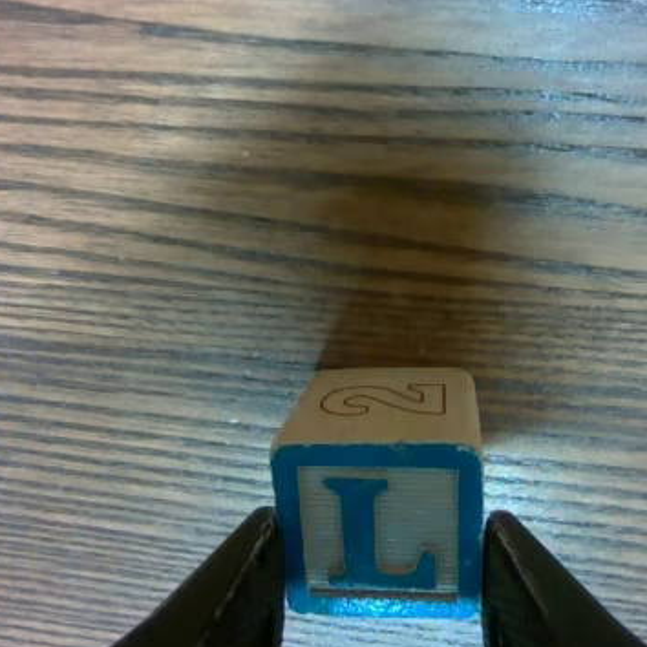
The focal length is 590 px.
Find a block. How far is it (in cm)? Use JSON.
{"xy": [377, 445], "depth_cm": 8.2}
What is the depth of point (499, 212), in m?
0.101
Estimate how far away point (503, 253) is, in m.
0.103
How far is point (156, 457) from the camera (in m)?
0.121
